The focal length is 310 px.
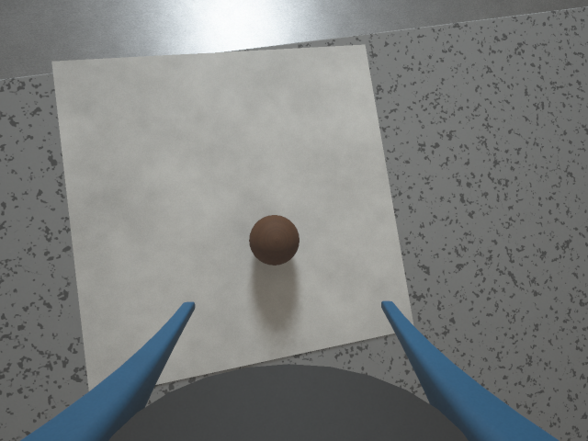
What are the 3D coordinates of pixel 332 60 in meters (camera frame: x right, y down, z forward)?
(0.035, -0.148, 0.289)

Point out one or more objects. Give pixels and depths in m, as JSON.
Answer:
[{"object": "ball", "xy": [274, 240], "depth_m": 0.228}]

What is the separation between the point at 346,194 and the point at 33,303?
264 millimetres

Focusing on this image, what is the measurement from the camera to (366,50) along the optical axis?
0.29 meters

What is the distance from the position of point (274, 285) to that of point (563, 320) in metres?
0.29

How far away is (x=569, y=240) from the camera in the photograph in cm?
31.4

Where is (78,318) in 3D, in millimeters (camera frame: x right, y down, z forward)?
(-166, 75, 241)

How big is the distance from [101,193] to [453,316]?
0.32 m

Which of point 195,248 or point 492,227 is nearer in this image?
point 195,248

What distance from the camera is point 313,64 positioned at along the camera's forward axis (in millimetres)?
286

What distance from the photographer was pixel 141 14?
885 millimetres

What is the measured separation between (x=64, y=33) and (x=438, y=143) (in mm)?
1035

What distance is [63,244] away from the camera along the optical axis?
244 millimetres

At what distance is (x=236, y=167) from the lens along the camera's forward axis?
26.8 centimetres

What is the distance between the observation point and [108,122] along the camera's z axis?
255 mm

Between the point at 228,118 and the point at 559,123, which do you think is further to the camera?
the point at 559,123

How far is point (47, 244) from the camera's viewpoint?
24.2cm

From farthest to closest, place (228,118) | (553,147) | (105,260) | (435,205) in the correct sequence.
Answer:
(553,147)
(435,205)
(228,118)
(105,260)
